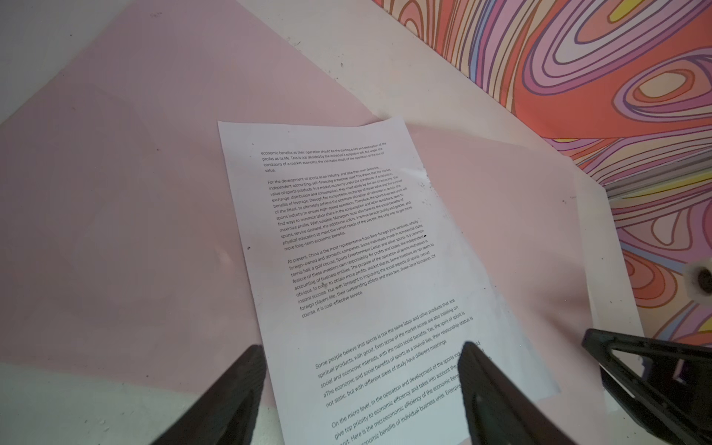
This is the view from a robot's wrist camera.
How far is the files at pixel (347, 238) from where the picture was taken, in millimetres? 257 mm
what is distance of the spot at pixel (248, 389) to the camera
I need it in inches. 3.2 in
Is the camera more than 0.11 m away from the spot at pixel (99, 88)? yes
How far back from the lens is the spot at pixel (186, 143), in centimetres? 21.1 cm
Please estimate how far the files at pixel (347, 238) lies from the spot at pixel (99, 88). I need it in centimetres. 23.0 cm
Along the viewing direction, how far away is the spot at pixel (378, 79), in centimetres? 35.4 cm
